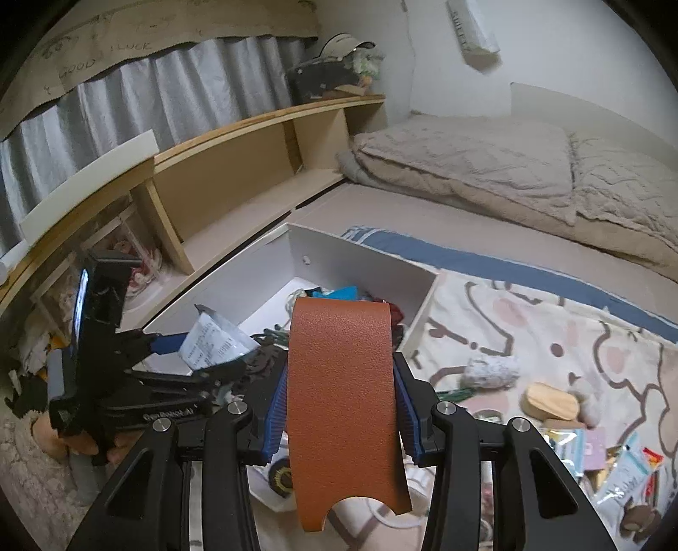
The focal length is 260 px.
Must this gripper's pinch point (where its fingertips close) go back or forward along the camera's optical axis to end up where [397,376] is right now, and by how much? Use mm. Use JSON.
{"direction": "back", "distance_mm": 31}

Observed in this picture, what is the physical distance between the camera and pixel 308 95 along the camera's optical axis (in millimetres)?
880

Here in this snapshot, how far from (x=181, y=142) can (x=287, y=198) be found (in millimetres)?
427

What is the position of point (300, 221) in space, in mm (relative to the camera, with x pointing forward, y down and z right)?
(689, -193, -112)

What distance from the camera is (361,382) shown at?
3.81 inches

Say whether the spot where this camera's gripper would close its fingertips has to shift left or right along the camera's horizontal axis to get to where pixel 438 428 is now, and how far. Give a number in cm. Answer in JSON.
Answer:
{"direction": "right", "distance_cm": 3.0}

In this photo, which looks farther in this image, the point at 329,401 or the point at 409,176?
the point at 409,176

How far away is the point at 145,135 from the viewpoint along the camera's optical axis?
303mm

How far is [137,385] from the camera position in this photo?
12.9 cm

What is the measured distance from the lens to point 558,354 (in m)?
0.279

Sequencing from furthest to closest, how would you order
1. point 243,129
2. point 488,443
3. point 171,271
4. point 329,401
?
1. point 171,271
2. point 243,129
3. point 329,401
4. point 488,443

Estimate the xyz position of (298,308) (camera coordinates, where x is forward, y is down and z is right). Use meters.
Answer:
(0.115, 0.007, -0.019)

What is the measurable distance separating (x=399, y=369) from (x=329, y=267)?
331mm

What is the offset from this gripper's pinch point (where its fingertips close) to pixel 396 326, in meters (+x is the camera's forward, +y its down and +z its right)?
(0.175, 0.004, 0.064)

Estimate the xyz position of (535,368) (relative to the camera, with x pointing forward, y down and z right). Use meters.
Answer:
(0.280, 0.106, 0.269)

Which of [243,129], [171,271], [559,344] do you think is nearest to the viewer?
[559,344]

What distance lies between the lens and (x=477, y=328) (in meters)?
0.355

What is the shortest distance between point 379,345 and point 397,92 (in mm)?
1205

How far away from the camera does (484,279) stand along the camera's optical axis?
41.5cm

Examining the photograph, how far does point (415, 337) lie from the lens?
0.974 feet

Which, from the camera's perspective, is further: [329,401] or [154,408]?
[154,408]

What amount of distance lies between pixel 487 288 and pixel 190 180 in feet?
2.734

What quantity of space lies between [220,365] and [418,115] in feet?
3.778

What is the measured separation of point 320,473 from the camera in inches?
3.18

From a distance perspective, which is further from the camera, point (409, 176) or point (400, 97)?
point (400, 97)

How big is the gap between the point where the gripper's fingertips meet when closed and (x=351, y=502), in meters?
0.203

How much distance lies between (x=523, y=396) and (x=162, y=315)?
1.533 feet
